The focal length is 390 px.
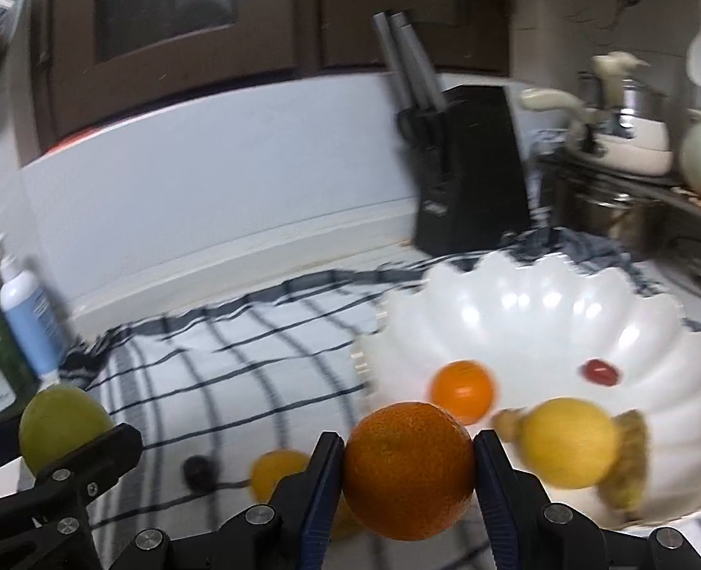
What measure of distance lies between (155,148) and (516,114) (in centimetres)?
50.2

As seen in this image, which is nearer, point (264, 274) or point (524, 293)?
point (524, 293)

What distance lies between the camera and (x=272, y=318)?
1.385 ft

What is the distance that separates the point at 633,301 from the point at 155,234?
534 mm

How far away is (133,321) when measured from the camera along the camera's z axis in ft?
1.448

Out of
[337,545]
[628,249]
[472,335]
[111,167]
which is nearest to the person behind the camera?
[337,545]

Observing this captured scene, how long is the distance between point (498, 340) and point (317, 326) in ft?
0.596

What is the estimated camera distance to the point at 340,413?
0.948ft

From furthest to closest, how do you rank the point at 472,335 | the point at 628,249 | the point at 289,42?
the point at 628,249
the point at 289,42
the point at 472,335

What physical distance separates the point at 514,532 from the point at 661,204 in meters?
0.576

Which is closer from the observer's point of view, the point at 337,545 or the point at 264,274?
the point at 337,545

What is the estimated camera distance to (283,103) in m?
0.443

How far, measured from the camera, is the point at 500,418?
0.760ft

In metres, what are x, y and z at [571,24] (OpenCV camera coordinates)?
(0.367, -0.500, 0.503)

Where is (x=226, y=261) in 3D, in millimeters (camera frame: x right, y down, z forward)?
(-160, -33, 482)

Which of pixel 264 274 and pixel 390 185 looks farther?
pixel 390 185

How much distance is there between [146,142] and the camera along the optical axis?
39.4 centimetres

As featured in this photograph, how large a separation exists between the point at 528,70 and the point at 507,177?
11.63 inches

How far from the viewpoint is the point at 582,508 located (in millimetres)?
172

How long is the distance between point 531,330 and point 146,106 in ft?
1.694

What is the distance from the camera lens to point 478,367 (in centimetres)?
25.2

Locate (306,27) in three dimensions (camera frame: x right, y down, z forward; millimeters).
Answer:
(-77, -368, 461)

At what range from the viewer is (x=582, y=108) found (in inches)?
15.91
